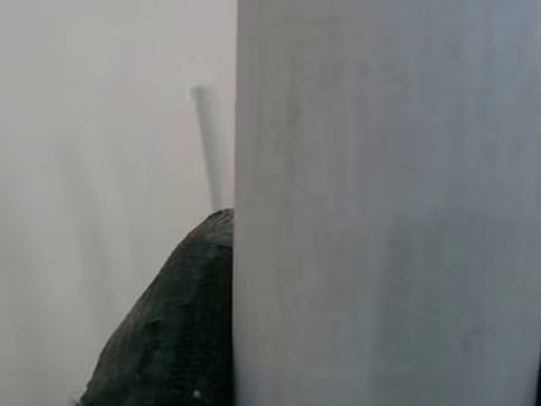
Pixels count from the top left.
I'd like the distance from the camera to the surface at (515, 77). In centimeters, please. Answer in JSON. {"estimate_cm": 5.4}
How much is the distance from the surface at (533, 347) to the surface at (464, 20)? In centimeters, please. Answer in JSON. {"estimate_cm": 3.5}
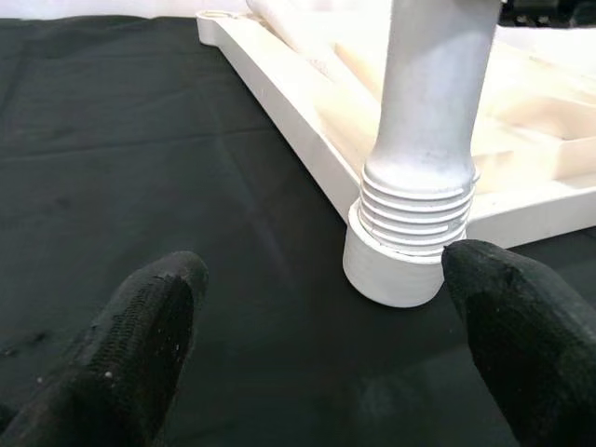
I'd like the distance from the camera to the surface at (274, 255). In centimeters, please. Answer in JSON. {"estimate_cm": 22.0}
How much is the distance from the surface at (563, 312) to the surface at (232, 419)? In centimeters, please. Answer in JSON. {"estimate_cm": 12.6}
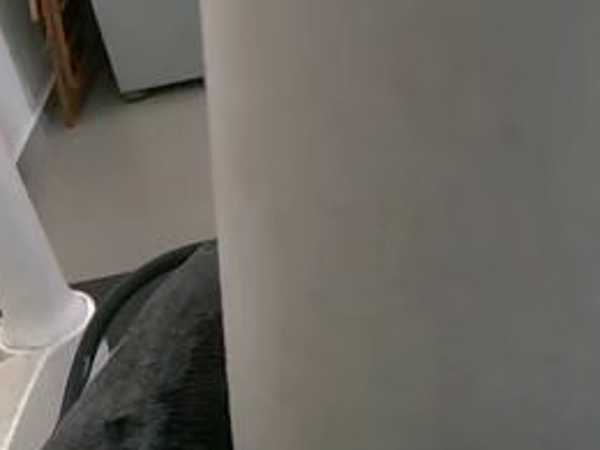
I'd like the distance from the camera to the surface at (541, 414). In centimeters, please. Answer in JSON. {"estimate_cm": 5.3}
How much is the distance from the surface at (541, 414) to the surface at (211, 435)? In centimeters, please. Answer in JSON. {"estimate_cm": 2.2}
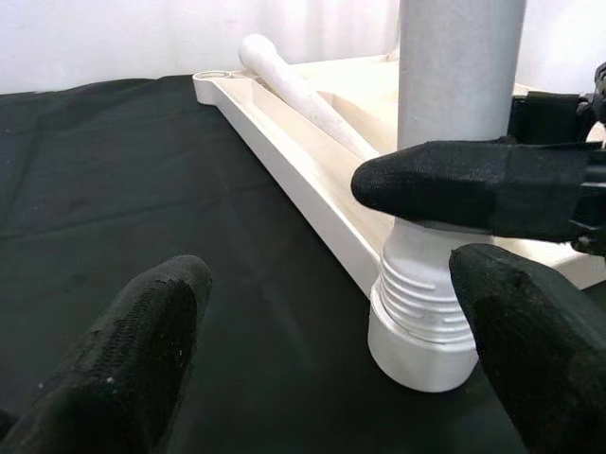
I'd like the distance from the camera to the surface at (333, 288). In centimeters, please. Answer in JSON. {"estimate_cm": 25.5}
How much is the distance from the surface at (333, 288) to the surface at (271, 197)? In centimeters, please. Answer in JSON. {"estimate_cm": 13.0}
